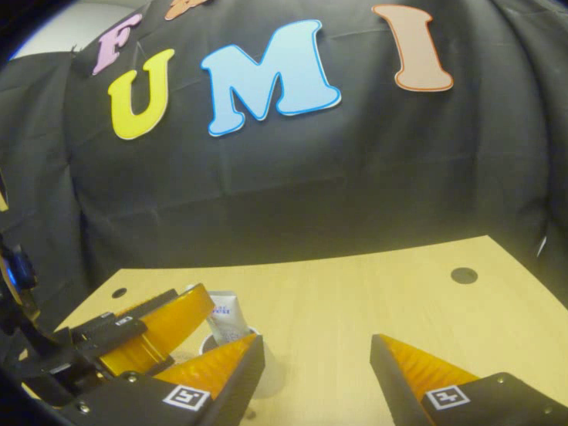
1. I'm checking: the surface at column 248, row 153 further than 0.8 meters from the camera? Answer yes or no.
no
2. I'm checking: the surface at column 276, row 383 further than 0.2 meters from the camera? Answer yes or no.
yes
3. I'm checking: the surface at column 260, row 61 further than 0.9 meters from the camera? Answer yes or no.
no
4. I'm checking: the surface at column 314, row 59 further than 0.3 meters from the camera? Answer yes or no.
yes
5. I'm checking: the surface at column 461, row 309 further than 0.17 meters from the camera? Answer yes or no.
yes
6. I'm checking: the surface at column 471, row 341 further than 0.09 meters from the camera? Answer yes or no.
yes
